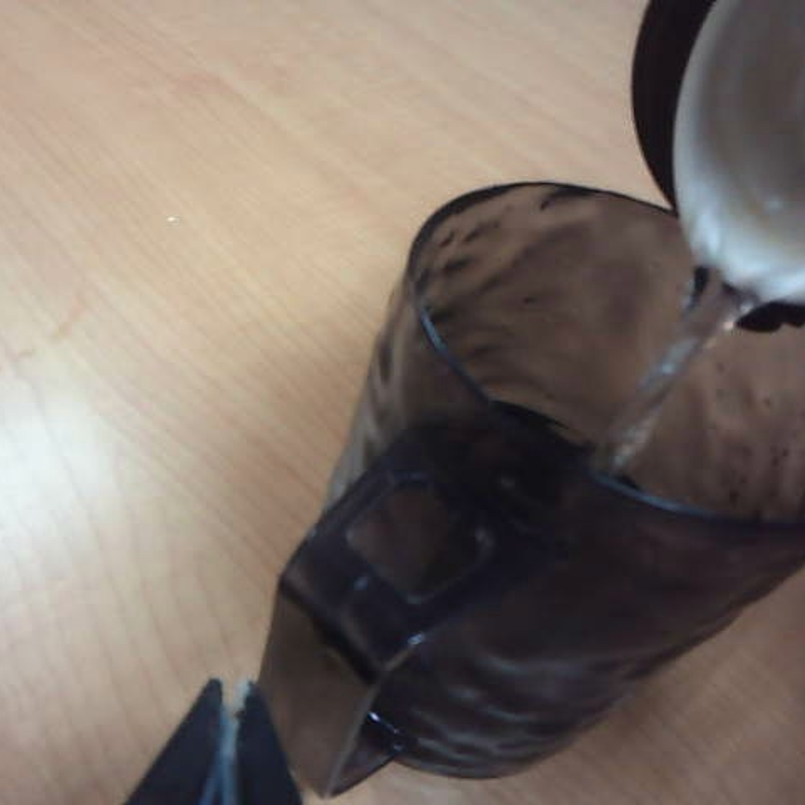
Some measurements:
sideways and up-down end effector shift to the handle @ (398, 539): right 2.1 cm / up 1.8 cm
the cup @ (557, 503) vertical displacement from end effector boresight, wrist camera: up 2.2 cm
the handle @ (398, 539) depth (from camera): 9.6 cm
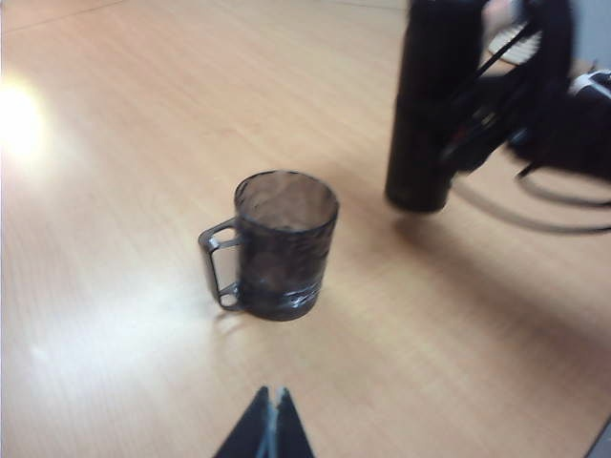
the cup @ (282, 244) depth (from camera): 29.2 cm
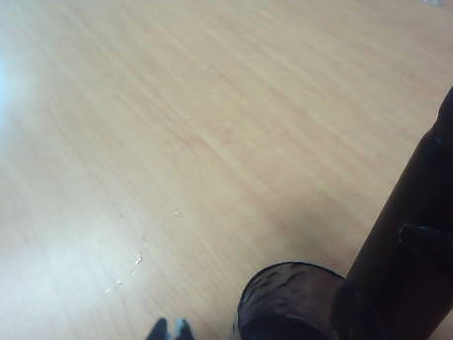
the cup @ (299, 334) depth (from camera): 29.0 cm
